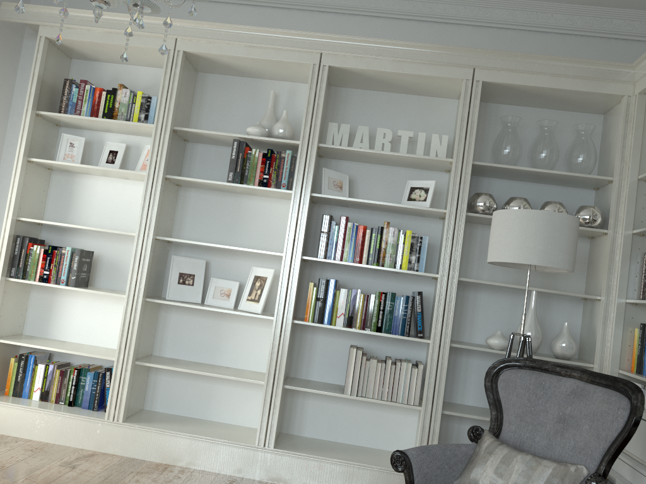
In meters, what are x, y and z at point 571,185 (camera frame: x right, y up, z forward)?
(1.65, 0.37, 3.71)

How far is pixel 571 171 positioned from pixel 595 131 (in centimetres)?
41

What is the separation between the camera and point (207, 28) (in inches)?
144

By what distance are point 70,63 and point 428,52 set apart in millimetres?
2623

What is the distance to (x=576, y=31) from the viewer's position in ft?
12.6

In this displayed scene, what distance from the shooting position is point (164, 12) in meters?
4.13

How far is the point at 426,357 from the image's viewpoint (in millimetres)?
3743

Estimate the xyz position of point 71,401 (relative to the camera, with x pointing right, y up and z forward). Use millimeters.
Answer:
(-1663, -1054, 3700)

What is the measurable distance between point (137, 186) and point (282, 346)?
63.4 inches

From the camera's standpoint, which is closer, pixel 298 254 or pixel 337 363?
pixel 298 254

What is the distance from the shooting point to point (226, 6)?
4092 mm

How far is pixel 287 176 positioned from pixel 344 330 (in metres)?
1.11

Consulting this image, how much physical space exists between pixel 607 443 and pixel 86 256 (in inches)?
128

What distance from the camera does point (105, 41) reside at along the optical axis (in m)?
3.74

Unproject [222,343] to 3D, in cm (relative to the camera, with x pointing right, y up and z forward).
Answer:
(-70, -70, 388)

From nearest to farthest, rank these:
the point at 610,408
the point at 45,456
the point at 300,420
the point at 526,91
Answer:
the point at 610,408 → the point at 45,456 → the point at 526,91 → the point at 300,420

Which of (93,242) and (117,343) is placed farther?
(93,242)

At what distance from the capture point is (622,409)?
7.14 ft

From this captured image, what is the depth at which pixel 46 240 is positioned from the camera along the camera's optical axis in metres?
4.06

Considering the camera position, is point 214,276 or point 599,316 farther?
point 214,276

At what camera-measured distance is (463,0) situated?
3875 millimetres

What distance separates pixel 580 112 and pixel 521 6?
83 cm

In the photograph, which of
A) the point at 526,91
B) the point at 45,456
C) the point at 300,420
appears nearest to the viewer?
the point at 45,456
